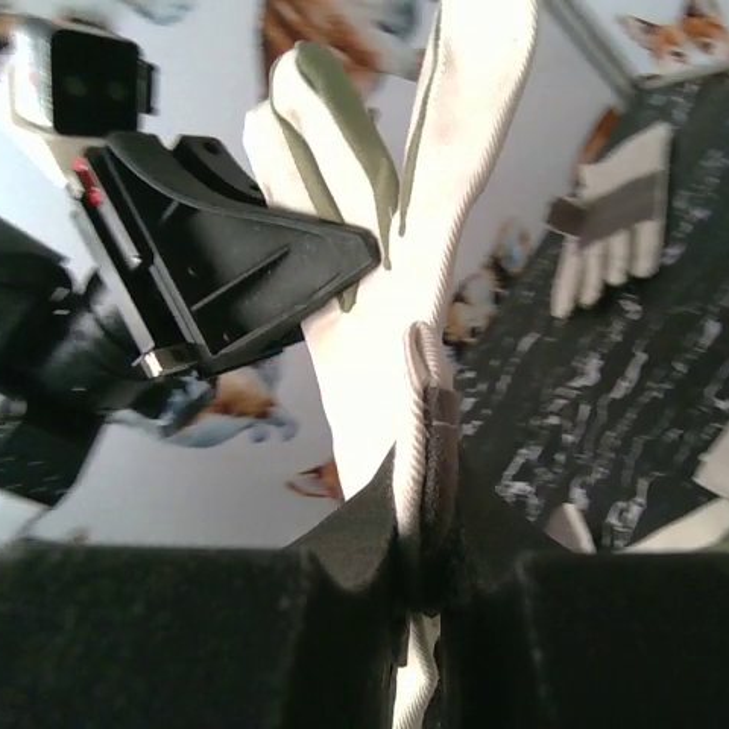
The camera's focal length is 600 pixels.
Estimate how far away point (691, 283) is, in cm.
57.6
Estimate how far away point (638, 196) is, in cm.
68.5
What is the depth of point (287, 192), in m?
0.216
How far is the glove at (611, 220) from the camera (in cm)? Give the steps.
Actual span ≈ 13.6 cm
Edge pixels: (549, 216), (662, 224)
Apparent span = √((662 − 549)² + (224 − 216)²) = 113 px
Distance from the camera = focal length × actual span / apparent span = 600 × 13.6 / 113 = 72.2 cm
